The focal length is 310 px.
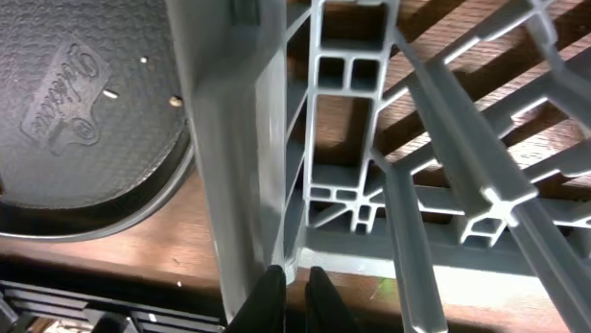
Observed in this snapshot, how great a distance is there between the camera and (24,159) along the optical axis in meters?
0.204

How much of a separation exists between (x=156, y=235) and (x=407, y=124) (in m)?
0.191

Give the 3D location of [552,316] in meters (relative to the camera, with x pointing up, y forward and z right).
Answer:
(-0.106, 0.220, 0.182)

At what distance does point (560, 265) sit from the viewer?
99 millimetres

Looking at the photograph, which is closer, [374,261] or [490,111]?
[490,111]

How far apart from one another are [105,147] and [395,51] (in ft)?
0.562

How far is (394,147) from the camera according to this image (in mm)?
160

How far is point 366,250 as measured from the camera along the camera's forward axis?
181 millimetres

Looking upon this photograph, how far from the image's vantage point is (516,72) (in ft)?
0.434

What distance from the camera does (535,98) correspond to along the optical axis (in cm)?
12.6

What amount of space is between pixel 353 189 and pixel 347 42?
0.074 m

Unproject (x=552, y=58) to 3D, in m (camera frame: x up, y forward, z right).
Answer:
(0.043, 0.124, 0.102)

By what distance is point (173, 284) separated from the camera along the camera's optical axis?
0.265 m

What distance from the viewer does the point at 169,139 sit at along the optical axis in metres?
0.176

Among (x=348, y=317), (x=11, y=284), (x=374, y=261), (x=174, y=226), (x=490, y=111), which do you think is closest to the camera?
(x=348, y=317)

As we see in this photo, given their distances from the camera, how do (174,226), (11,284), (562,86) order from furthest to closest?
(11,284) > (174,226) > (562,86)

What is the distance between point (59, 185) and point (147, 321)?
0.491 ft

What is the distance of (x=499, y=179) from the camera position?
0.083 metres

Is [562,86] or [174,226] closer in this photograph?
[562,86]

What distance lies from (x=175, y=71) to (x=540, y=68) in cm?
16.3

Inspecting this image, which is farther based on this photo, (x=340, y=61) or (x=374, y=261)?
(x=374, y=261)

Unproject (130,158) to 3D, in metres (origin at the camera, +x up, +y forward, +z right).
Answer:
(0.005, 0.189, -0.101)
